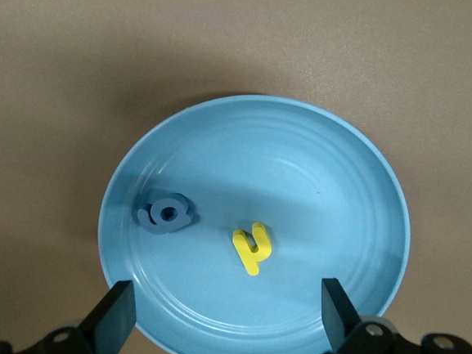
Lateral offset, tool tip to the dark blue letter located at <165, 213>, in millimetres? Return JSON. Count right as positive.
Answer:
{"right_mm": -45}
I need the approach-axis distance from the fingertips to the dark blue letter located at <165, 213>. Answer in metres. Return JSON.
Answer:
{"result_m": 0.051}
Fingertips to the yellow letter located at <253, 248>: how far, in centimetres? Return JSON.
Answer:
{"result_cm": 5.6}
